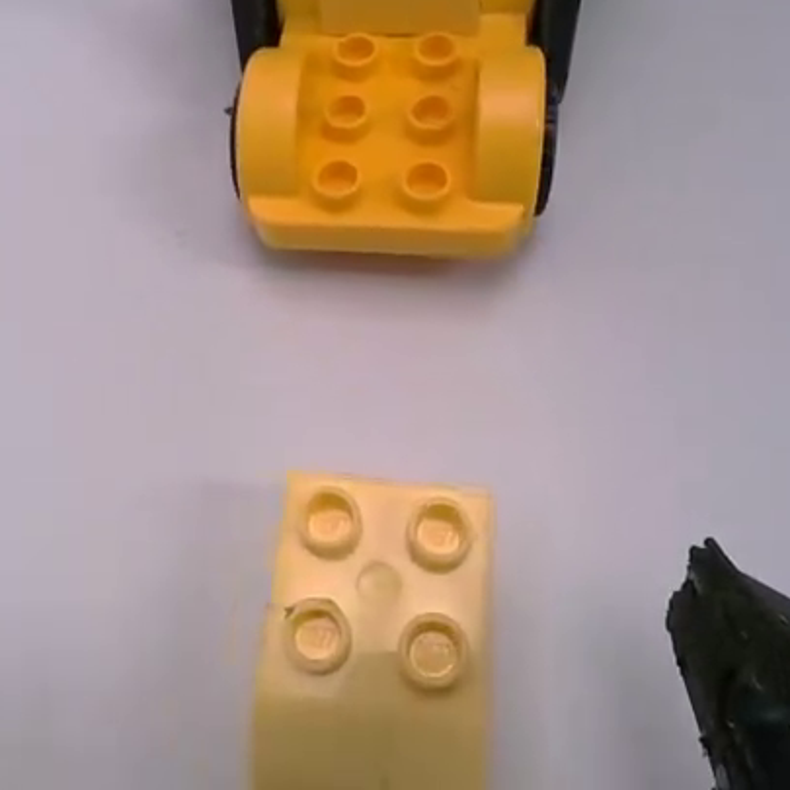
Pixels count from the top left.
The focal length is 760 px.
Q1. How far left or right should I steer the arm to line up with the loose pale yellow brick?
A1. right by 11 millimetres

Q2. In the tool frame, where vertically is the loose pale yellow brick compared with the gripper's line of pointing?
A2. down by 17 millimetres

